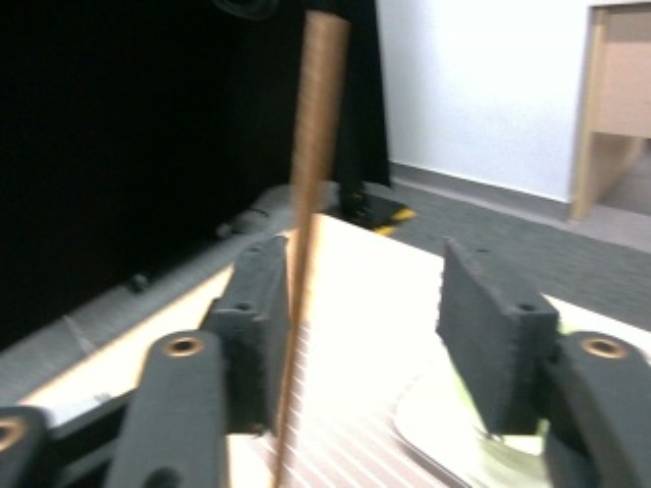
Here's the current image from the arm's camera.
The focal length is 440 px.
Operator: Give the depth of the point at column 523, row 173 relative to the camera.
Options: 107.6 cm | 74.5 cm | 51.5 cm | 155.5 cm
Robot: 155.5 cm
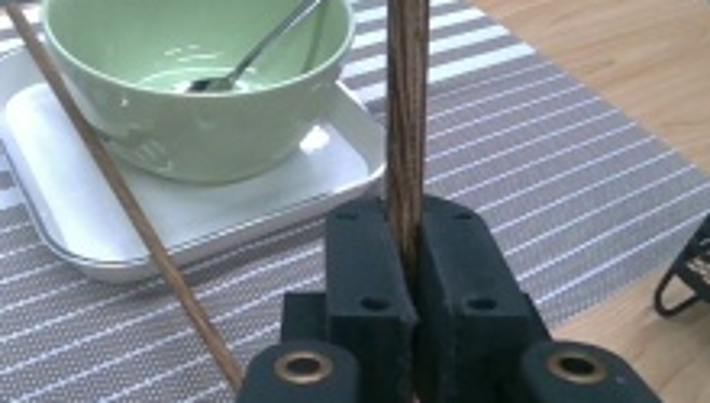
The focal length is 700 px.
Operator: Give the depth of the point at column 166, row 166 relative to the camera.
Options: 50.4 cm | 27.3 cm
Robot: 27.3 cm
